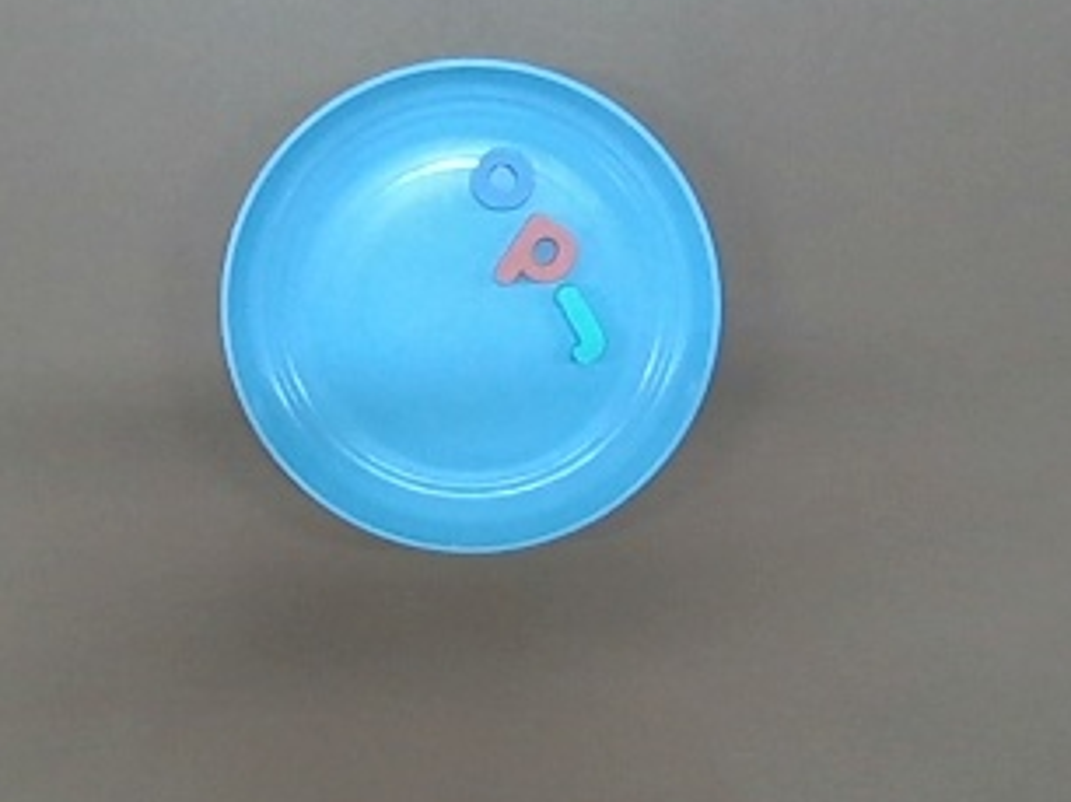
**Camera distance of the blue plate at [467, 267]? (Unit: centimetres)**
55.1 cm

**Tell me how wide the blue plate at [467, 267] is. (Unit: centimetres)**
19.7 cm

